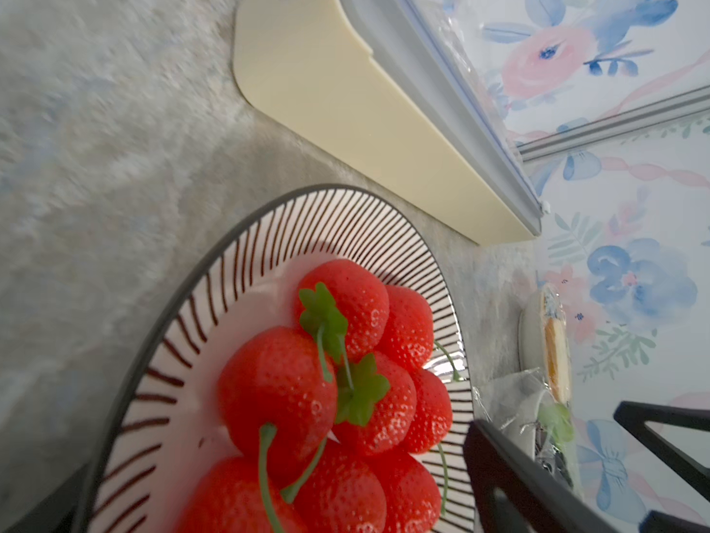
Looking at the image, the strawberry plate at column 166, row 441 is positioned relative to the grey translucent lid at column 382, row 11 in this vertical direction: down.
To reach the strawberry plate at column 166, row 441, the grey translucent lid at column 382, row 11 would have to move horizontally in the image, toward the left.
